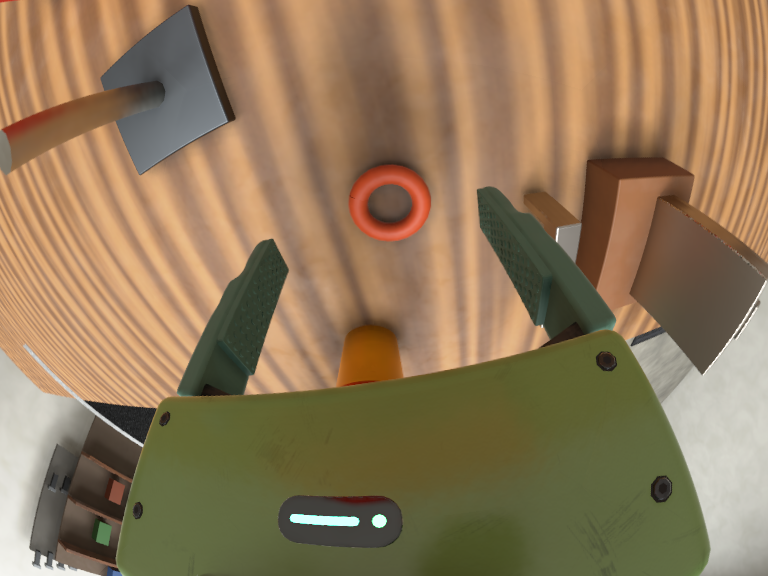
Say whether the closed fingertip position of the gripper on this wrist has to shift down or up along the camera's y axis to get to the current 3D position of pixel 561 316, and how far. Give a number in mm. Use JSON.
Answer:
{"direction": "down", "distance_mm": 37}

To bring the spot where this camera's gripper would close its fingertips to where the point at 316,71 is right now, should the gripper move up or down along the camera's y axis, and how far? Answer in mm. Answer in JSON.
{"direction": "up", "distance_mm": 126}

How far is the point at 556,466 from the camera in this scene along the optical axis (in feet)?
0.100

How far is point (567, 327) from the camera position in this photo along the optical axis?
0.212 ft

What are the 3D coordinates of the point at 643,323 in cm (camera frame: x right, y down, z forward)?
(44.9, 6.1, 36.4)

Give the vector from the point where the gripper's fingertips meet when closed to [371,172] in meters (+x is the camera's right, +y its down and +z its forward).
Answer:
(-0.005, -0.058, 0.066)

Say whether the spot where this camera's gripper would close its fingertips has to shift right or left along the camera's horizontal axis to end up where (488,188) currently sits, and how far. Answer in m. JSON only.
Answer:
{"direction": "right", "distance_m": 0.053}

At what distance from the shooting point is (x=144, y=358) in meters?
0.385

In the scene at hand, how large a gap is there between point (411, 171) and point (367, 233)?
2.49 inches

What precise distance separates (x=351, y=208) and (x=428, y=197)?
0.062 meters

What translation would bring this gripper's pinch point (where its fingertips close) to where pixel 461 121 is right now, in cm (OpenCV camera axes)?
(6.3, -9.8, 5.0)

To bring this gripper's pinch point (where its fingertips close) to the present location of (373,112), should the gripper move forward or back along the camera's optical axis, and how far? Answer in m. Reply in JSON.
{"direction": "forward", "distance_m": 0.046}

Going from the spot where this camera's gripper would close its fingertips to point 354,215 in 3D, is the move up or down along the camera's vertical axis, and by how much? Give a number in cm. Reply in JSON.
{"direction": "up", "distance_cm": 3.0}

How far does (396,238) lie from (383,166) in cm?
6.2

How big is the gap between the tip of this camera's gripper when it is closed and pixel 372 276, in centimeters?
14.5

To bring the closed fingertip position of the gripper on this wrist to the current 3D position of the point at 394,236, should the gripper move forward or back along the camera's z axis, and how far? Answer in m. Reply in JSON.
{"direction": "forward", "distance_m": 0.099}

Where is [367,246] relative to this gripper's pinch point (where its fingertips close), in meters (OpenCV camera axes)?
(-0.011, -0.009, 0.121)

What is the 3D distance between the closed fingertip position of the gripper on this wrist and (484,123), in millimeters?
138

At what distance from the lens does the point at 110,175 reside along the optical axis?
0.626 feet

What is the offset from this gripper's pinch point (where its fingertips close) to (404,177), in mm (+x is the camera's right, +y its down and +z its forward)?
(20, -54, 66)
